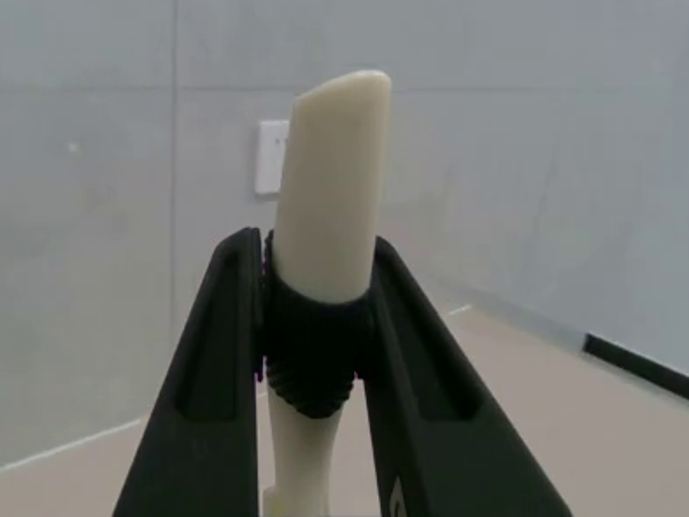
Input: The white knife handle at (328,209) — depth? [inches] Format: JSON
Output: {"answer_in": 3.8}
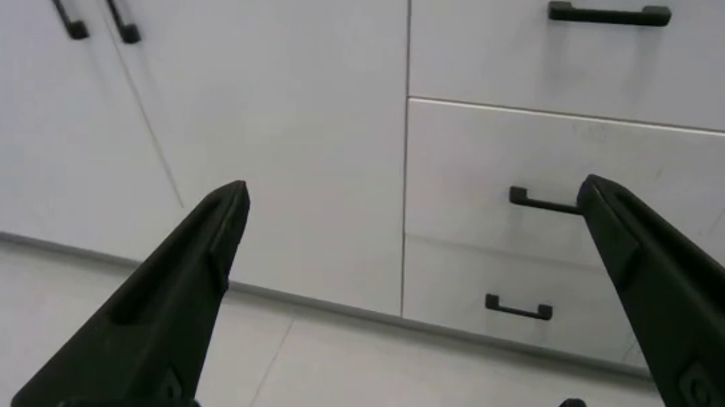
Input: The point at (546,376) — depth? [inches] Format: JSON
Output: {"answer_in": 29.9}
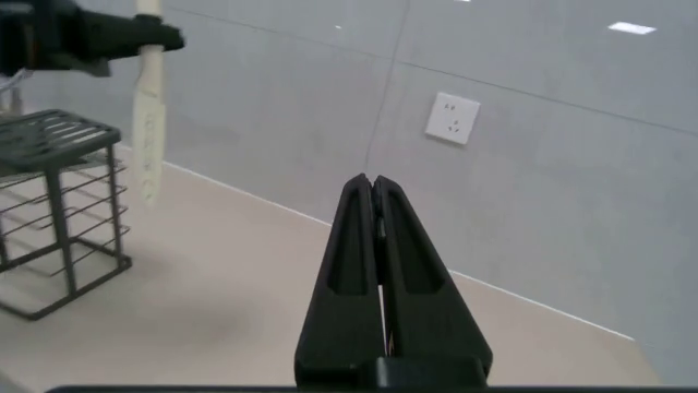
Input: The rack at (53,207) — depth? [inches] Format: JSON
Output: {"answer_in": 15.4}
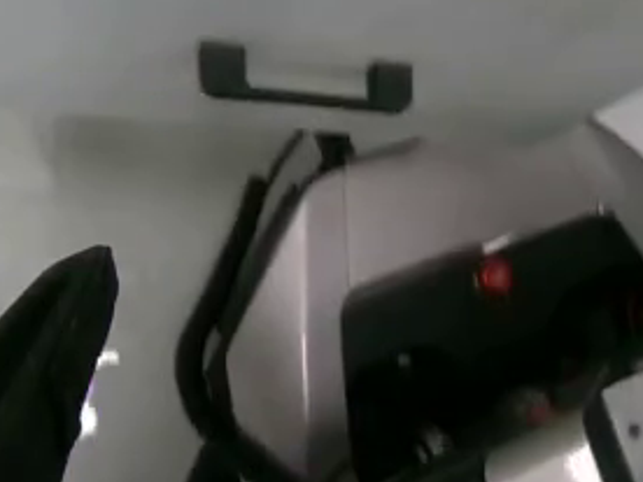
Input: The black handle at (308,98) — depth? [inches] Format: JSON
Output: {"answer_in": 15.3}
